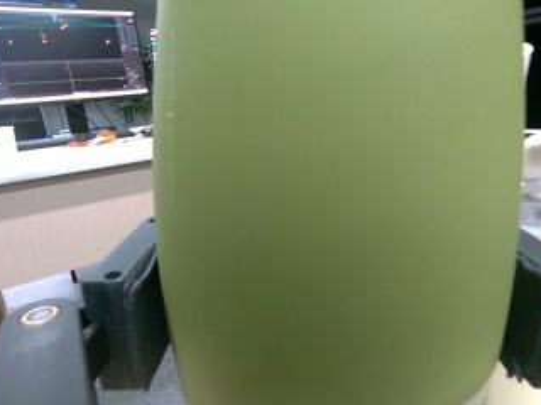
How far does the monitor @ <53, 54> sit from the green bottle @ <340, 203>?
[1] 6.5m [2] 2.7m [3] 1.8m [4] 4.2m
[3]
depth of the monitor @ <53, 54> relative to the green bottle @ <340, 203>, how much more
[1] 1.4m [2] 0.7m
[1]
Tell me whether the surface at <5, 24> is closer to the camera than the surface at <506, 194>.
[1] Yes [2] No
[2]
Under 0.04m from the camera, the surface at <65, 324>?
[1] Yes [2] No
[2]
